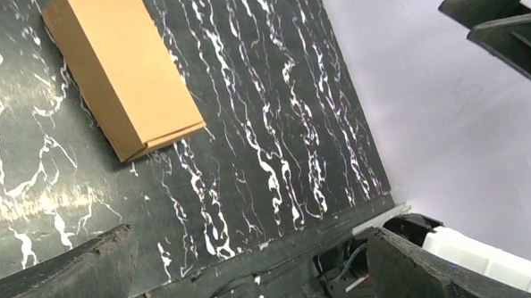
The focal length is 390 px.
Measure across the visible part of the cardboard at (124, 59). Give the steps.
Physical size ≈ 10.7 cm
Edge pixels: (77, 84), (162, 41)
Size in pixels = √((162 − 77)² + (84 − 41)²) = 95 px
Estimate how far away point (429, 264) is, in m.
0.101
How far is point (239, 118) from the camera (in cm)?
57.8
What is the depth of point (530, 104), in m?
0.699
